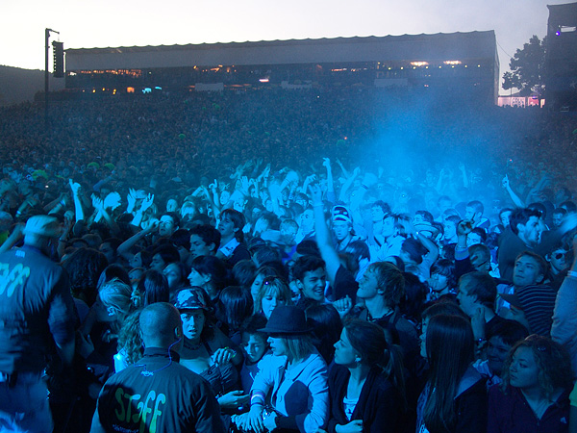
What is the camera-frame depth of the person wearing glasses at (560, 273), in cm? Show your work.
Opposite edges: (568, 246), (549, 285)
True span across the line of sight ≈ 37.4 cm
Span in the image = sqrt((568 - 549)^2 + (285 - 246)^2) = 43 px
Focal length ≈ 570 px
Depth = focal length * true span / span in the image = 570 * 37.4 / 43 = 495.8 cm
